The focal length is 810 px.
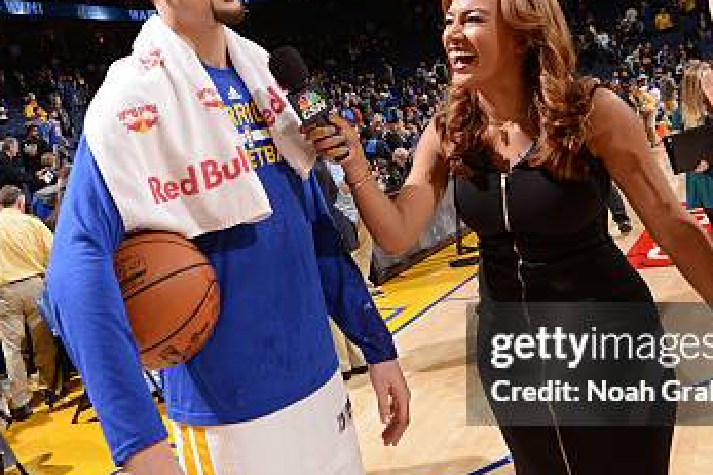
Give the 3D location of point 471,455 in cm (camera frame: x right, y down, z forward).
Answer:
(60, 114, 426)

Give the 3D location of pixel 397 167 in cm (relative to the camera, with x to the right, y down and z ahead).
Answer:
(60, -103, 1190)

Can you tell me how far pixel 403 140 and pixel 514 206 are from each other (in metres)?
12.6

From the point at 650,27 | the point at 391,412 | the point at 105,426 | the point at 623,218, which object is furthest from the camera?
the point at 650,27

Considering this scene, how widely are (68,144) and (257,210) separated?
16.0 meters

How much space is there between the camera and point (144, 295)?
1556 millimetres

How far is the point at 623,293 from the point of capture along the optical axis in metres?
1.94

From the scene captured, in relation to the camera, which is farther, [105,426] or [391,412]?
[391,412]

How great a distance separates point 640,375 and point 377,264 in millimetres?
7219

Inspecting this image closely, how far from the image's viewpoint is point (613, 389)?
1.90 m

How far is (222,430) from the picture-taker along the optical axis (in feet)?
5.47

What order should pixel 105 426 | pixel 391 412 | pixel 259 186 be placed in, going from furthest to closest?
pixel 391 412 > pixel 259 186 > pixel 105 426

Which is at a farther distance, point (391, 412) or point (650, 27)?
point (650, 27)

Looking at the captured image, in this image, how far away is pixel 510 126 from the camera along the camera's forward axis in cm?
206

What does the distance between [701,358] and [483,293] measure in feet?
12.4

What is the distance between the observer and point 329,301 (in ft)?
6.83

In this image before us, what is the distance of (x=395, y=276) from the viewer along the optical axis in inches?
377

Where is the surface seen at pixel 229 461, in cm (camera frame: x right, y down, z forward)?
(-26, 46, 166)

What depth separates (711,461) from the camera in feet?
12.1

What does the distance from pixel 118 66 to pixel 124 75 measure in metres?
0.04

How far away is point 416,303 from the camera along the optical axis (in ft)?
26.3

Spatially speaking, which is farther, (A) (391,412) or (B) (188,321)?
(A) (391,412)

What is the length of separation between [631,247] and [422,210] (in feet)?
23.1
